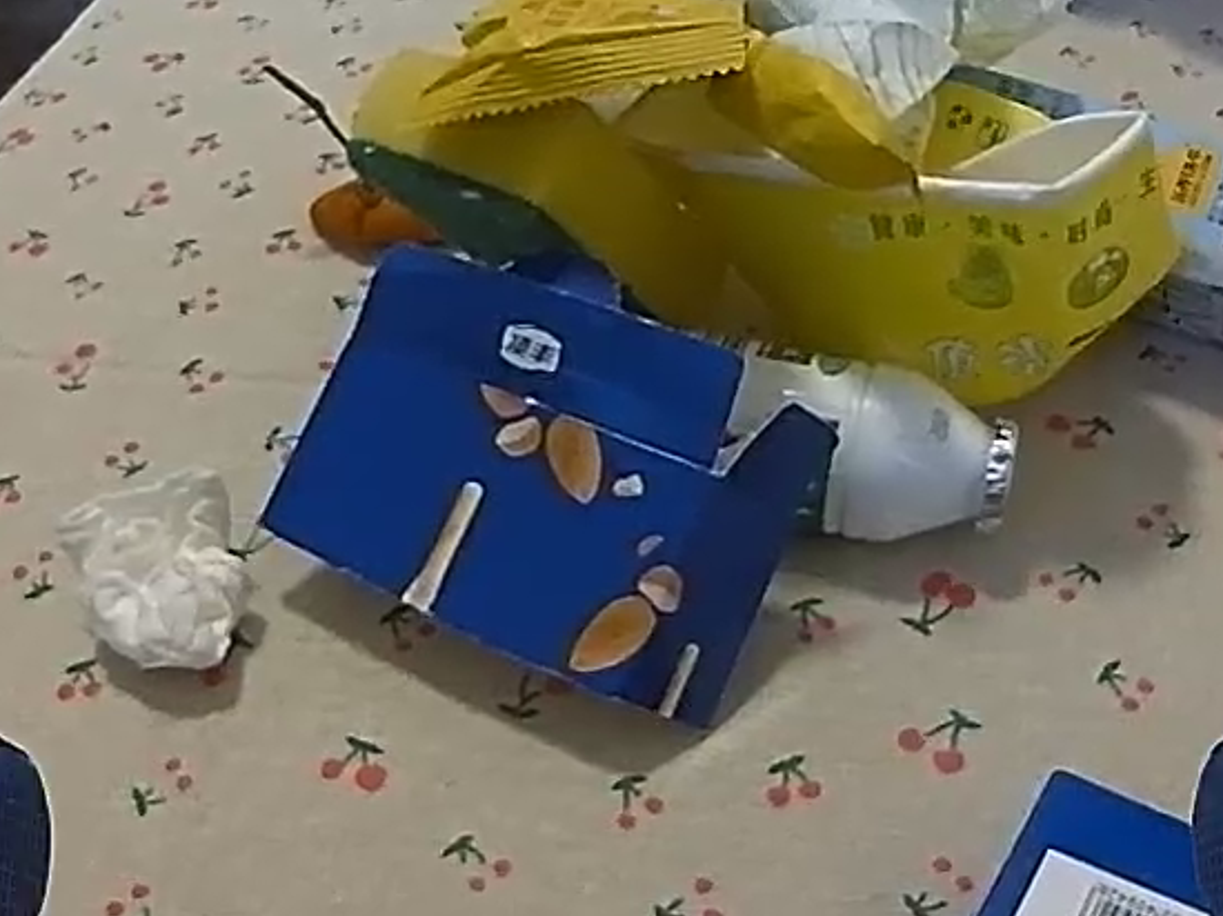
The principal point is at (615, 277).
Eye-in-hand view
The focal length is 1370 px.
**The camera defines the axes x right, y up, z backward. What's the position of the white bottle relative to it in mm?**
(57, -24, -277)

